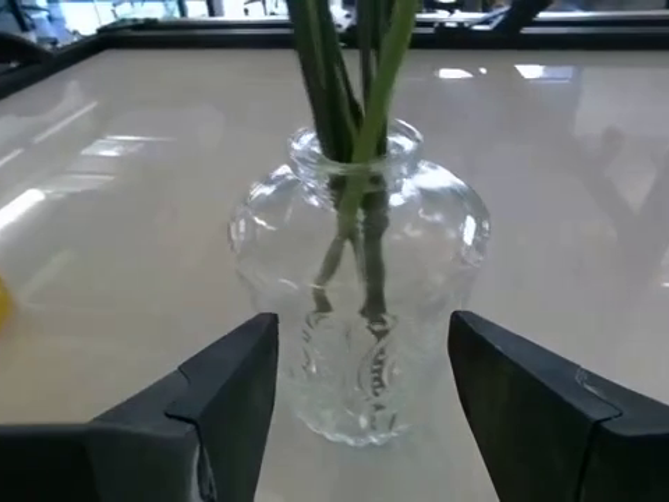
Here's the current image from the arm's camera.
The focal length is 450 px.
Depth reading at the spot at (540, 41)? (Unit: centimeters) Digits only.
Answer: 49.1
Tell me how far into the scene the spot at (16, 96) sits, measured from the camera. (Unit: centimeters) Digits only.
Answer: 47.1
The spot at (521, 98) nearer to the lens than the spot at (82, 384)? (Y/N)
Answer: N
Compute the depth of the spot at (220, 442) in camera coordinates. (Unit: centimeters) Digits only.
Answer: 6.7
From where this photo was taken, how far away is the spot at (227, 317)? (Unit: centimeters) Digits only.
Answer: 20.5
